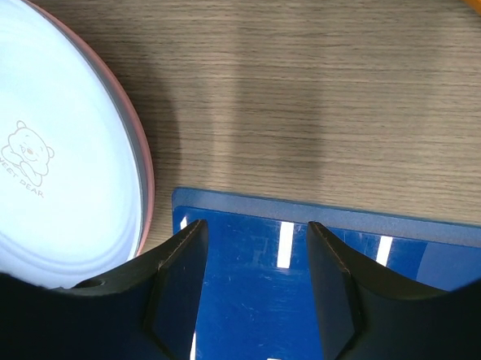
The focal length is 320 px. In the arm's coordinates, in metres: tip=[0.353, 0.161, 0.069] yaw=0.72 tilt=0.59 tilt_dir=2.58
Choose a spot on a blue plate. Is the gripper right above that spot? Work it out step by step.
Blue plate: at (255, 337)
Spot straight below the gripper: (273, 192)
Offset right in the picture ~ -0.012 m
Offset up in the picture ~ -0.113 m
Picture right, in the arm's axes = (cos(yaw), sin(yaw)) = (cos(0.72), sin(0.72)) = (0.752, 0.659)
Picture up, in the arm's axes = (-sin(yaw), cos(yaw)) = (-0.659, 0.752)
Move = offset right * picture right + offset up * picture up = -0.012 * (0.752, 0.659) + (-0.113) * (-0.659, 0.752) = (0.065, -0.093) m
Target = tip + move = (0.353, 0.161) + (0.065, -0.093) = (0.418, 0.068) m
Length of the move = sqrt(0.065**2 + (-0.093)**2) = 0.113 m
Lined up (within 0.02 m)? 0.113 >= 0.02, so no
